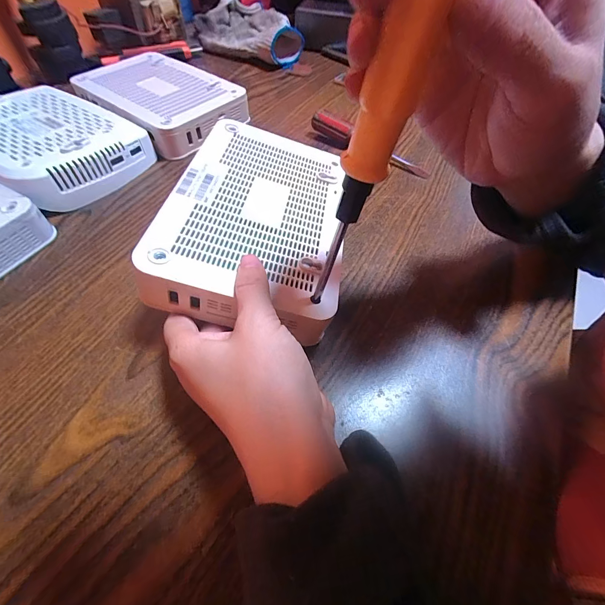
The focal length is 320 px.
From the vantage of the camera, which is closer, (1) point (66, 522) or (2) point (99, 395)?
(1) point (66, 522)

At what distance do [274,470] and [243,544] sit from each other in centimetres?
7.5

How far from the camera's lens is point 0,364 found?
0.667 feet

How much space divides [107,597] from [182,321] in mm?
128

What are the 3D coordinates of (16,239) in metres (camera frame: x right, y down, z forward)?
(-0.214, -0.047, 0.241)

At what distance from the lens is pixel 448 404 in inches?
7.85

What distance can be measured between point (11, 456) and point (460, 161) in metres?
0.281

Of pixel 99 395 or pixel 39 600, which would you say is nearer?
pixel 39 600

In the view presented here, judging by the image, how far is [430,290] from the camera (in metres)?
0.250

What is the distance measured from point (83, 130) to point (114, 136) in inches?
1.21

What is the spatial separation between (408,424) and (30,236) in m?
0.304

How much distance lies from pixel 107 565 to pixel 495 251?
0.325 meters

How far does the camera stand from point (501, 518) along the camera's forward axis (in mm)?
164

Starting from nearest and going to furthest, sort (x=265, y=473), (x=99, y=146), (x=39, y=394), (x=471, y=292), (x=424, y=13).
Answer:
(x=424, y=13) < (x=265, y=473) < (x=39, y=394) < (x=471, y=292) < (x=99, y=146)

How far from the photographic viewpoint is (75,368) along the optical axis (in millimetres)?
204

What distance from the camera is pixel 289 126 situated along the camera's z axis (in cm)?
38.0

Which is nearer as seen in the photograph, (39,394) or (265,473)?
(265,473)

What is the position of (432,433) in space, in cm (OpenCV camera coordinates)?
(7.6, 7.7, 19.0)

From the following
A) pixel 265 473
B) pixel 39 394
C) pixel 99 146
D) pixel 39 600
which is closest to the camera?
pixel 265 473

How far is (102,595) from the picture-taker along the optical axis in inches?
5.65

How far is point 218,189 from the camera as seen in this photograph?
22.5cm

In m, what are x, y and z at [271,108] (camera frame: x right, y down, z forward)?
(-0.038, -0.240, 0.400)

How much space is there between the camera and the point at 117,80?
1.180 feet
